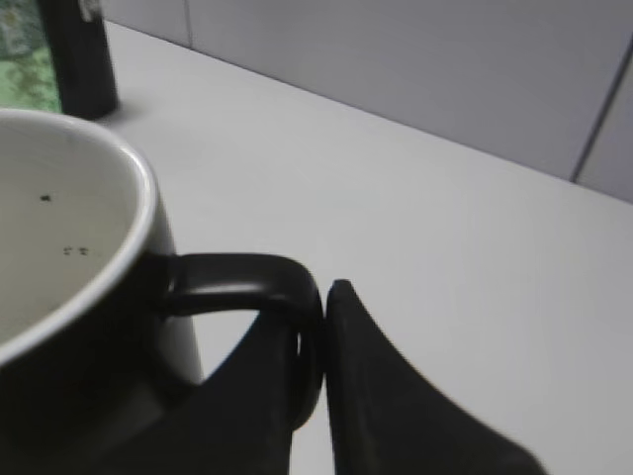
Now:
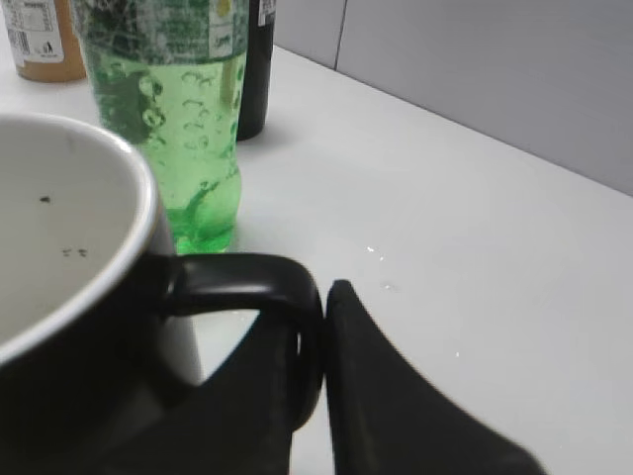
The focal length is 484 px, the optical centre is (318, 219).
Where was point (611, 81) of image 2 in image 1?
[378, 41]
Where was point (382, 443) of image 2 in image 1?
on the gripper
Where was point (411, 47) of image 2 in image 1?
[244, 28]
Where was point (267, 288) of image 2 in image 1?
moved
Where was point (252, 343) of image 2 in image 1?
on the gripper
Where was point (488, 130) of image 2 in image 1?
[311, 89]
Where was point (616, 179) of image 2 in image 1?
[398, 115]
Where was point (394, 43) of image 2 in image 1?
[231, 26]
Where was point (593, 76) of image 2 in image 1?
[366, 38]
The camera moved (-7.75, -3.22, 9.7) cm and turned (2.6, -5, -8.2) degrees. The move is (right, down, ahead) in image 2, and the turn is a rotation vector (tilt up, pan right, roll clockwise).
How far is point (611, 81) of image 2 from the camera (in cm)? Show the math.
Match in image 1: (378, 41)
Lens distortion: small
Without the rotation = (378, 41) rotated by (-2.6, 5, 8.2) degrees = (444, 76)
Shift in x = 444 - 611 = -167 px
Pixels from centre = 444 - 318 = 126 px
Depth = (focal length * move right - pixels from centre * move ahead) / shift = (484 * (-7.75) - 126 * 9.7) / (-167) = (-3751 - 1222.2) / (-167) = -4973.2 / (-167) = 29.8 cm
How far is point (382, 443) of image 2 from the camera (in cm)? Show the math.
Match in image 1: it moves with the camera, so can't triangulate
Estimated depth ~ 6.0 cm
